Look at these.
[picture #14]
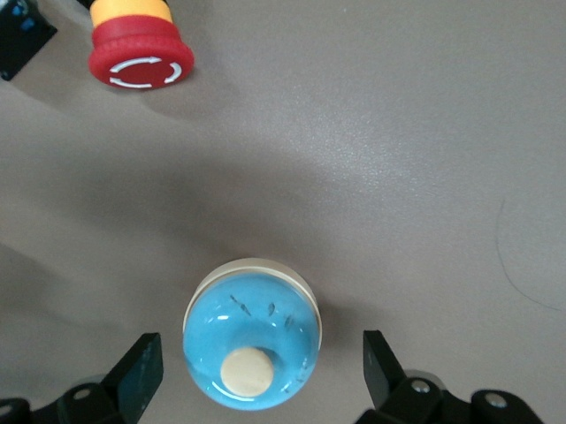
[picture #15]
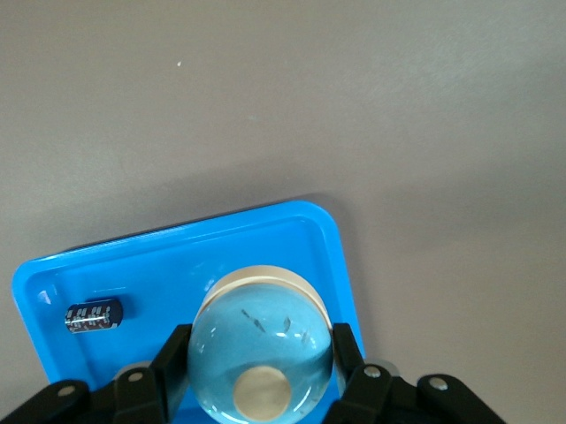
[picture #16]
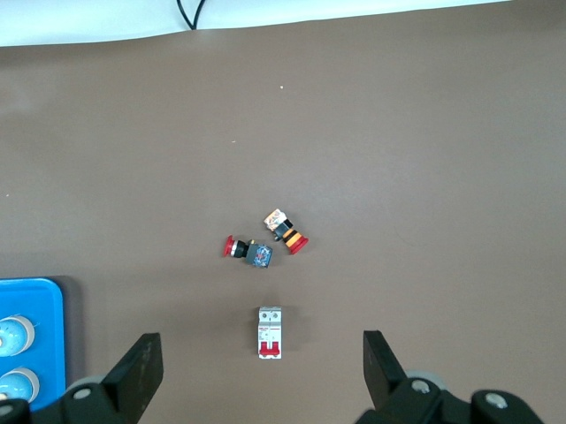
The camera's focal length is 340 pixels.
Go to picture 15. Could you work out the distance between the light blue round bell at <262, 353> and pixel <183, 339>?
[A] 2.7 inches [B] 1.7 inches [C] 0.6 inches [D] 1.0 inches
B
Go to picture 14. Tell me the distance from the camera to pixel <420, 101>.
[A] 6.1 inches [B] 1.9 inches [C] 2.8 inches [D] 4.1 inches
A
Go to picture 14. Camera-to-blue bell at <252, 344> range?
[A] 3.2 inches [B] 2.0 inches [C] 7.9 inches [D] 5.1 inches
D
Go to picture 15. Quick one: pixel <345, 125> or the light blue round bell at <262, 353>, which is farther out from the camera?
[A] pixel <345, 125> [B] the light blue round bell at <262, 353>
A
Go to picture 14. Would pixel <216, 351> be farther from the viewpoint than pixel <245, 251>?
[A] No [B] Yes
A
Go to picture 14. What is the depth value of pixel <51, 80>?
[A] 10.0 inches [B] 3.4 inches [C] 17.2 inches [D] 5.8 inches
D
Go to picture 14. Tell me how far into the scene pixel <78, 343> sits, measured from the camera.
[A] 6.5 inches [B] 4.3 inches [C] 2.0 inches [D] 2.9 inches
A
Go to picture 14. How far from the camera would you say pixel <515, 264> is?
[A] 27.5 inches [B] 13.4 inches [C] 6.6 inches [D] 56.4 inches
C
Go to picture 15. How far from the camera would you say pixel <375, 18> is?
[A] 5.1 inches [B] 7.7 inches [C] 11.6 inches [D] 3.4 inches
C
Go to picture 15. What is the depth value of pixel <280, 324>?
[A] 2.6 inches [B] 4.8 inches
B
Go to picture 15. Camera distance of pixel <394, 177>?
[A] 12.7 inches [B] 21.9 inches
A
